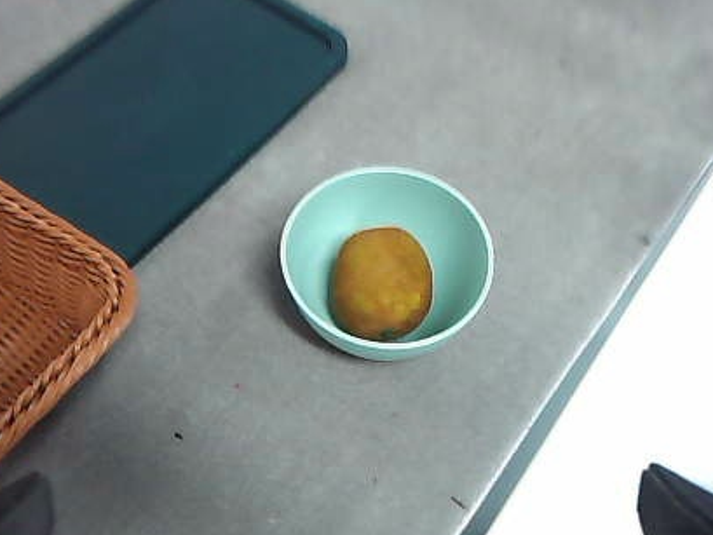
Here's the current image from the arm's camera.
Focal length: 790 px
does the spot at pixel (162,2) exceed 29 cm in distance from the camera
Yes.
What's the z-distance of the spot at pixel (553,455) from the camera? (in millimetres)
445 mm.
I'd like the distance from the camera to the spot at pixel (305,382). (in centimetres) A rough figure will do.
46 cm.
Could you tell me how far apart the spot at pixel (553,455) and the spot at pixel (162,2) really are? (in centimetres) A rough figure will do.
44 cm.
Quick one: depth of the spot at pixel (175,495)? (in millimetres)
418 mm.
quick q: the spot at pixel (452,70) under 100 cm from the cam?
Yes.
